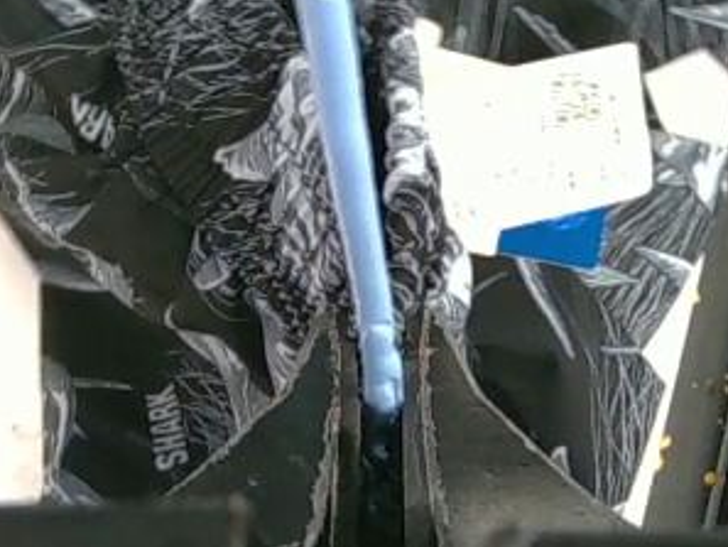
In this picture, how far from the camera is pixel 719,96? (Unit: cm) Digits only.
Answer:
32
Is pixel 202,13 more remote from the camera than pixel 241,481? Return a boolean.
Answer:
True
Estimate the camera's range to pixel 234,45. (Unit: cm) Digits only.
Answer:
24
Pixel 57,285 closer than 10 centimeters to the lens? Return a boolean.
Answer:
False
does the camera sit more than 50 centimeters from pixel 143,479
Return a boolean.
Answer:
False
